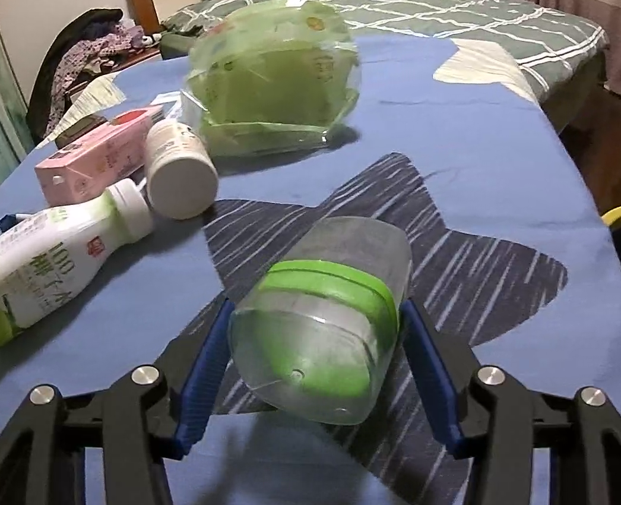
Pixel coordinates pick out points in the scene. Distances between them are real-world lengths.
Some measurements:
**Question:** Let me check the distance from the point at (467, 38) to the point at (462, 211).
**Answer:** Approximately 1.129 metres.

**Question:** Depth comparison between the point at (461, 255) and the point at (330, 353): which is farther?
**Answer:** The point at (461, 255) is further away.

**Question:** What is the distance between the point at (591, 231) and the point at (461, 255), measured point to point?
**Answer:** Around 0.096 metres, point to point.

**Question:** Depth reading at the point at (467, 38)?
**Answer:** 0.989 metres.

**Question:** Can you see whether the point at (462, 211) or the point at (33, 10) is farther from the camera?
**Answer:** The point at (33, 10) is farther.

**Question:** depth of the point at (45, 237)
**Answer:** About 0.167 metres from the camera.

**Question:** distance between the point at (45, 237) and the point at (330, 353)?
**Answer:** Somewhere around 0.173 metres.

**Question:** From this vantage point, how far off is the point at (591, 231)?
**Answer:** Roughly 0.178 metres.

